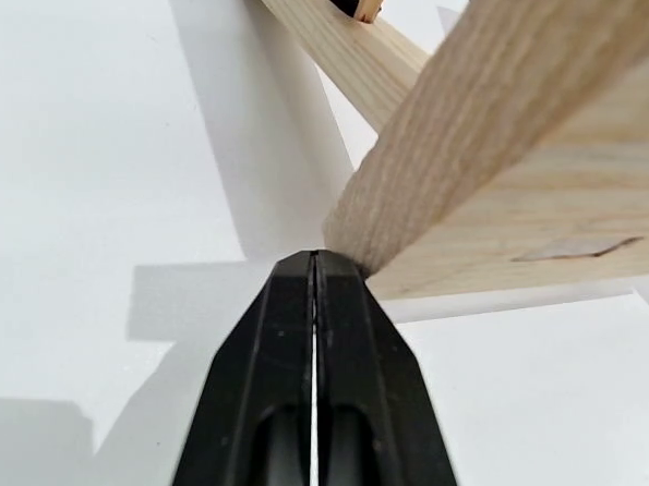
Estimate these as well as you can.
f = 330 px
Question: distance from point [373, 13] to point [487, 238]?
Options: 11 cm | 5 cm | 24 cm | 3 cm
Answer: 11 cm

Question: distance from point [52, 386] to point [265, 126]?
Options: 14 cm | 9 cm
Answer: 14 cm

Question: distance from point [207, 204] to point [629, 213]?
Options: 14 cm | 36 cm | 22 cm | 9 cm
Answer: 14 cm

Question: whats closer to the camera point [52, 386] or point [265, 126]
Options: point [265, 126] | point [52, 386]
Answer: point [52, 386]

